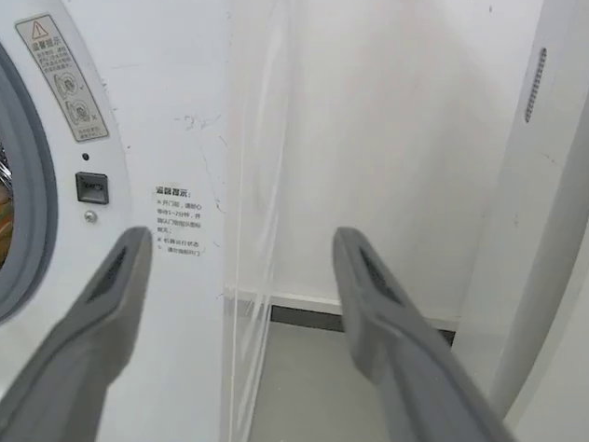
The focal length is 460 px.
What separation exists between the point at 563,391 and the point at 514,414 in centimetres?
6.2

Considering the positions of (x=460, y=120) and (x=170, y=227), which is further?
(x=460, y=120)

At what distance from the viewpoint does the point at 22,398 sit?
0.208 feet

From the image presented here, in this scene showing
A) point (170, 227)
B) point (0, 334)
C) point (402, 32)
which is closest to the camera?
point (170, 227)

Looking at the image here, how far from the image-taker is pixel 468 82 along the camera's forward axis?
0.729 metres

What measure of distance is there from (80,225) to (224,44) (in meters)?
0.172

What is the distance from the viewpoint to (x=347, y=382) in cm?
82.0

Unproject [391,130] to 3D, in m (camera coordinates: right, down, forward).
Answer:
(0.156, -0.148, 0.769)

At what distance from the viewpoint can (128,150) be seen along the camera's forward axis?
0.270 m

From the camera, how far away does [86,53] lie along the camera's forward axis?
0.872 feet

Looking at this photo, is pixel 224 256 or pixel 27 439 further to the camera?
pixel 224 256

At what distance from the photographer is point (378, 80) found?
29.10 inches

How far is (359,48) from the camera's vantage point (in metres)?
0.723

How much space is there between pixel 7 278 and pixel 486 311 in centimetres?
55.4

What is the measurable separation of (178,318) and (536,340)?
41.7cm

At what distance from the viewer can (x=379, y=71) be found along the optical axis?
2.408ft

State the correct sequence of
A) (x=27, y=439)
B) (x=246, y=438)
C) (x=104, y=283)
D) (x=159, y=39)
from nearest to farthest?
(x=27, y=439) < (x=104, y=283) < (x=159, y=39) < (x=246, y=438)

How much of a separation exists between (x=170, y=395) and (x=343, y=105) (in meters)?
0.550

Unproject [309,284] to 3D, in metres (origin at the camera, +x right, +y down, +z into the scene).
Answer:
(0.029, 0.124, 0.906)

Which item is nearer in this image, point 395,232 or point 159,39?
point 159,39

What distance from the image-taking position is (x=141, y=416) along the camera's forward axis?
1.201ft

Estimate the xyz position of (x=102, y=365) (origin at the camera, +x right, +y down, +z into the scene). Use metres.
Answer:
(-0.033, 0.025, 0.076)

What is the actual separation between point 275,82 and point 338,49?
26.9cm
